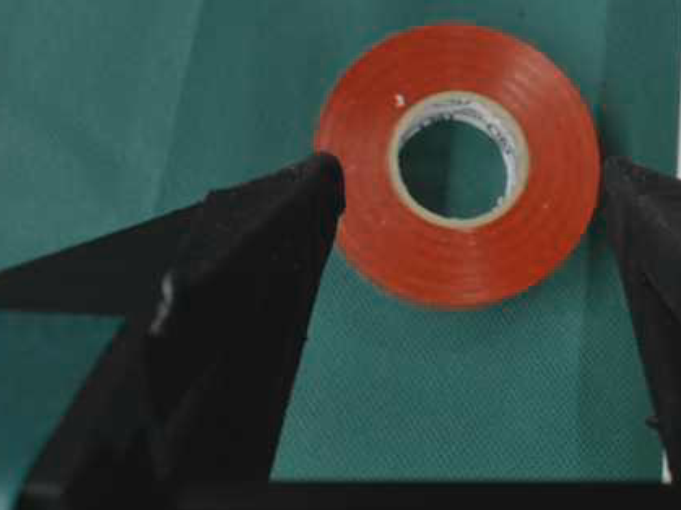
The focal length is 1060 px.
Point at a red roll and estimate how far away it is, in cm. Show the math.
Position in the image: (462, 260)
Edge pixels: (428, 27), (495, 303)
Size in the image = √((495 - 428)² + (303 - 27)²) = 284 px
Actual size ≈ 7.5 cm
Depth = focal length × actual size / size in the image = 1060 × 7.5 / 284 = 28.0 cm
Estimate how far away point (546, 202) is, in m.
0.274
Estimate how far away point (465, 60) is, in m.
0.281
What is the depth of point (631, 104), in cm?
30.4
